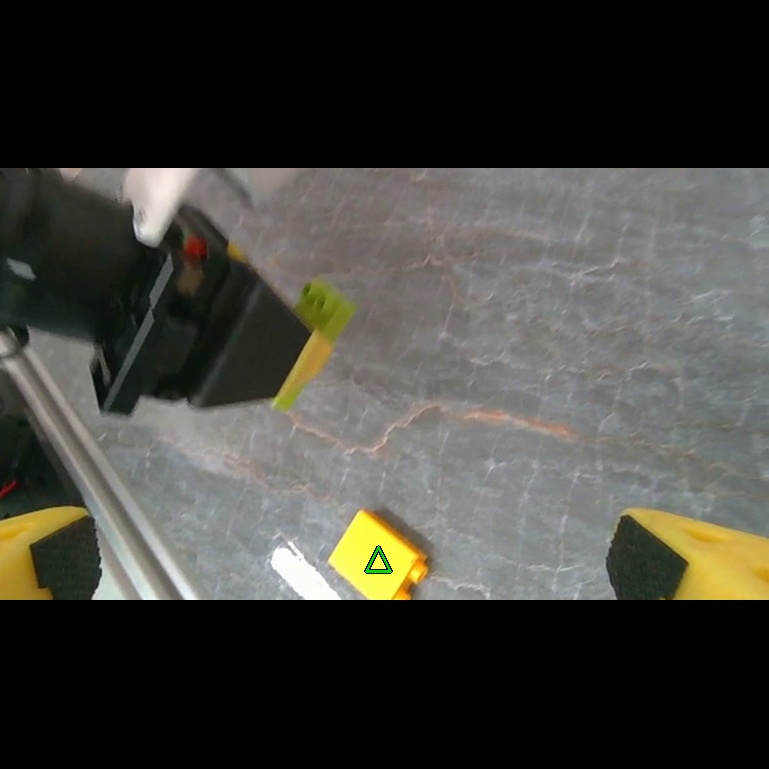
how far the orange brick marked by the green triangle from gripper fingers The fingertips are 177 millimetres from the orange brick marked by the green triangle.
